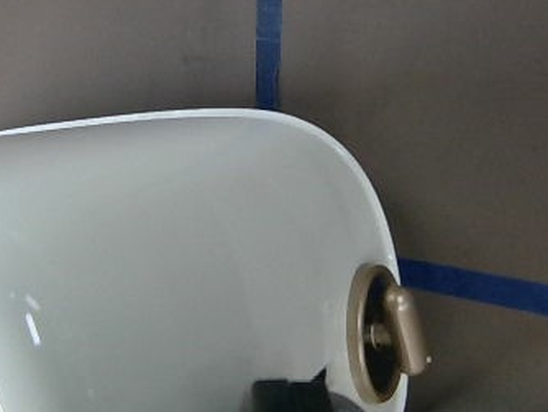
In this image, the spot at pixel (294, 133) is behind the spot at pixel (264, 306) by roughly 0.053 m.
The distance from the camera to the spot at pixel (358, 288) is 0.213 m.
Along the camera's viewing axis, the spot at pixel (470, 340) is 0.257 m out.
